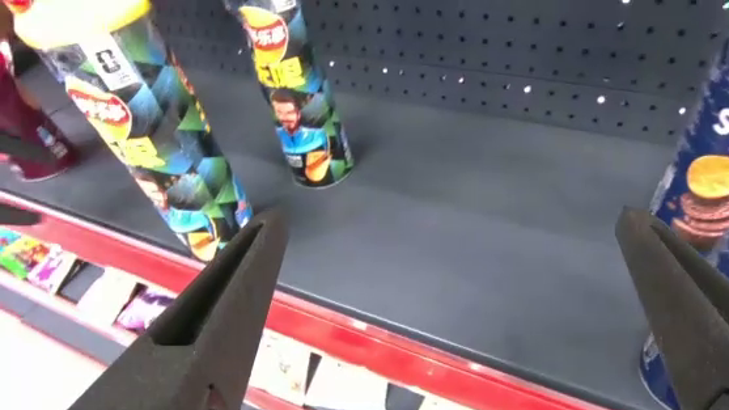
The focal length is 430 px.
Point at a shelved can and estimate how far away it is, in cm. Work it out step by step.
Position in the image: (289, 72)
Opposite edges: (266, 97), (323, 74)
Apparent size = √((323 - 266)² + (97 - 74)²) = 61 px
True size ≈ 5.1 cm
Depth = focal length · true size / apparent size = 430 · 5.1 / 61 = 36.0 cm
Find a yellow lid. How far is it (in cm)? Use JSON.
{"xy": [59, 21], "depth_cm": 21.3}
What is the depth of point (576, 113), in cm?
45.7
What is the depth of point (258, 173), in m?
0.465
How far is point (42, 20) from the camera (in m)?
0.215
